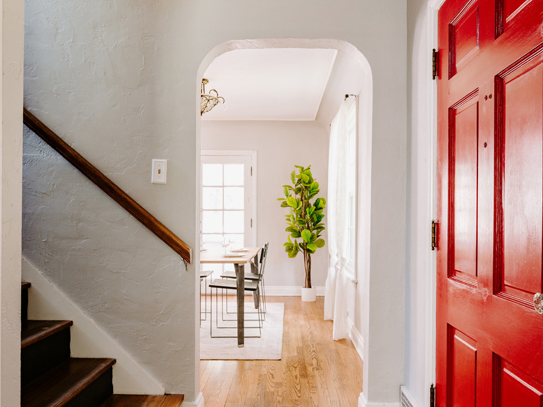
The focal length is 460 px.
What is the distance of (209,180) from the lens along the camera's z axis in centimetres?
687

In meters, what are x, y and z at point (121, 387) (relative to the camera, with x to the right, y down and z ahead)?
(-0.79, 0.97, 2.42)

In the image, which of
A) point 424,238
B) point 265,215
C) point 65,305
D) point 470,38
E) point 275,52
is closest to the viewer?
point 470,38

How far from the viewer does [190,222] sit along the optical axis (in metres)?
2.42

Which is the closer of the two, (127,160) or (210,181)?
(127,160)

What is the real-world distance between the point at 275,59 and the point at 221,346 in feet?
8.53

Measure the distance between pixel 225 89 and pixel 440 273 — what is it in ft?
13.1

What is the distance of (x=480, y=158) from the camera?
1.53 metres

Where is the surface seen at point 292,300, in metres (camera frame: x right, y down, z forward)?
(0.29, 1.34, 6.37)

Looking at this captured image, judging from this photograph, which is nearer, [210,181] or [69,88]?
[69,88]

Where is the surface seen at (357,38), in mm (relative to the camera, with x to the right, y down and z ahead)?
(446, -851, 2422)

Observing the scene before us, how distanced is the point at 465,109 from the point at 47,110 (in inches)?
80.6

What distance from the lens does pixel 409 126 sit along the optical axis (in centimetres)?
235

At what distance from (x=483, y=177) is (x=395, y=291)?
1032 millimetres

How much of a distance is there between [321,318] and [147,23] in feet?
12.3

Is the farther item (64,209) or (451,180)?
(64,209)

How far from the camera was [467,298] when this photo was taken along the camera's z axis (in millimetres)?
1623

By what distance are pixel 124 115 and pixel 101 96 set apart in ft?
0.52

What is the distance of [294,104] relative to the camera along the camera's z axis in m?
5.90

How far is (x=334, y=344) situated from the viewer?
4.11m

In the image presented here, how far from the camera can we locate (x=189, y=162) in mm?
2423

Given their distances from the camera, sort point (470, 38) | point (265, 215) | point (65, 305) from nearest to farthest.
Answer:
point (470, 38), point (65, 305), point (265, 215)

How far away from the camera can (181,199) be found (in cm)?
242
